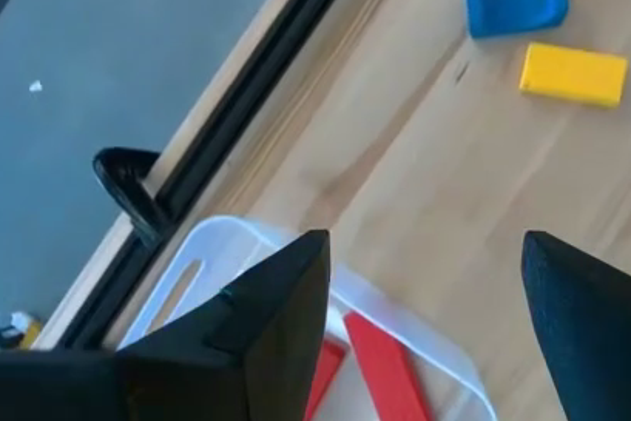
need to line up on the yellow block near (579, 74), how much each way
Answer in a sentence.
Slide 10.9 cm to the right and 0.5 cm up.
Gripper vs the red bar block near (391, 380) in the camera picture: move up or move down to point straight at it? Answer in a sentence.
The answer is down.
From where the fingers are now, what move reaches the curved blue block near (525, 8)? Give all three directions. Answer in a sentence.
Travel 7.9 cm to the right, 4.3 cm up and 24.8 cm forward.
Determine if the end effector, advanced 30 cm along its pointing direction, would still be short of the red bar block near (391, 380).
no
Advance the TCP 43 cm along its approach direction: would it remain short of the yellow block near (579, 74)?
no
